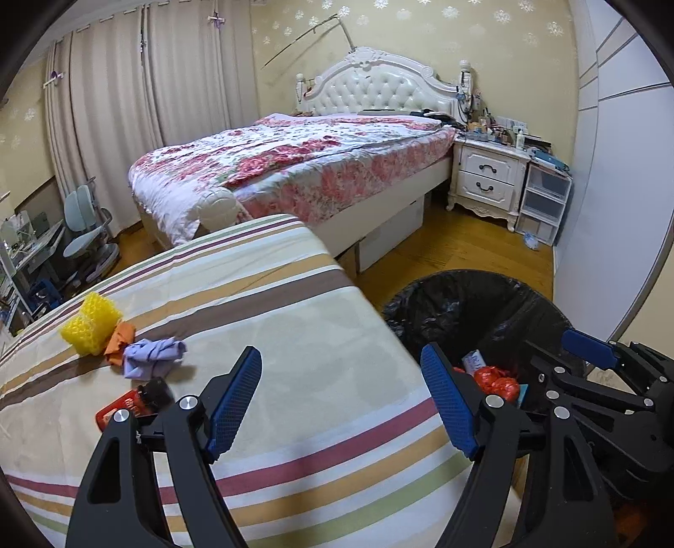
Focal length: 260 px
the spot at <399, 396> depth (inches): 5.9
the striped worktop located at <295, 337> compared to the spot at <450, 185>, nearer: striped worktop located at <295, 337>
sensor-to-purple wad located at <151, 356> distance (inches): 5.9
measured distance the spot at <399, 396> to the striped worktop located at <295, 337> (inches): 3.4
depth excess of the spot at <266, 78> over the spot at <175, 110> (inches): 22.9
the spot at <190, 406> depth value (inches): 2.7
